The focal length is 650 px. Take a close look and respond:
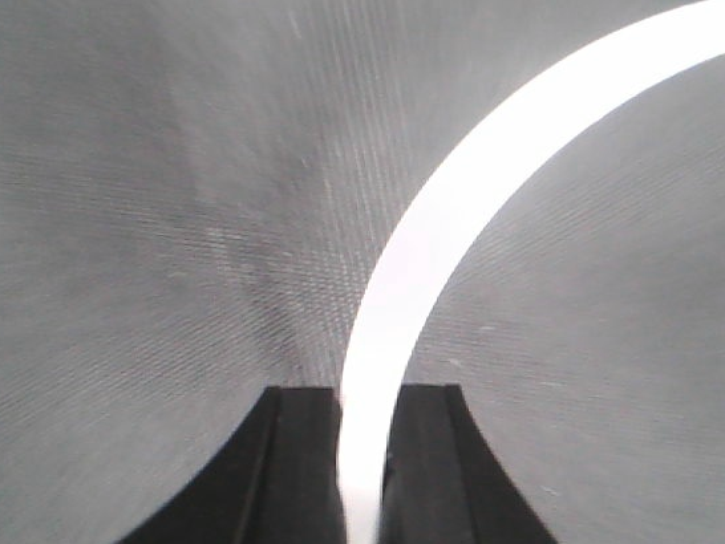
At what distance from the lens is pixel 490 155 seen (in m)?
0.102

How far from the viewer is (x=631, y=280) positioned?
0.618 feet

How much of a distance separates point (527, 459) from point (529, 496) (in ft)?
0.037

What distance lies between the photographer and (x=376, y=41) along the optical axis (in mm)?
178

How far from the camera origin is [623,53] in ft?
0.347

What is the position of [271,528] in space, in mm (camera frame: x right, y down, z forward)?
(-11, 31, 82)

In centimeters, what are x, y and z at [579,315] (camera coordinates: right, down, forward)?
(6.1, 1.2, 18.9)

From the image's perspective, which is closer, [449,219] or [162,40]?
[449,219]

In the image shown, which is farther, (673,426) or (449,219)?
(673,426)

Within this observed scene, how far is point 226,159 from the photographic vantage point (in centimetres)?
18.1

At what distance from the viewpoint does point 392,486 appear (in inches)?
3.54

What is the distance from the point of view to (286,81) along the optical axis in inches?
7.04

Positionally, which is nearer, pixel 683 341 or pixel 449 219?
pixel 449 219

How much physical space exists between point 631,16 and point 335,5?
0.080 metres

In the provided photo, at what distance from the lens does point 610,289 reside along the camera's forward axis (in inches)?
7.43

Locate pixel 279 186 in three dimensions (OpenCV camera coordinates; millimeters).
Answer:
(-23, -24, 183)

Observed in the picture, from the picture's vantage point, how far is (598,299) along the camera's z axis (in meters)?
0.189

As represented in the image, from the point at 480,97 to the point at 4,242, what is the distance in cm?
13.8

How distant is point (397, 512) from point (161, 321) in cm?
12.0

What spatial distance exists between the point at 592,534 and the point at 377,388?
0.131 meters

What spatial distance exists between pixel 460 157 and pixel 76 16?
12.5 centimetres
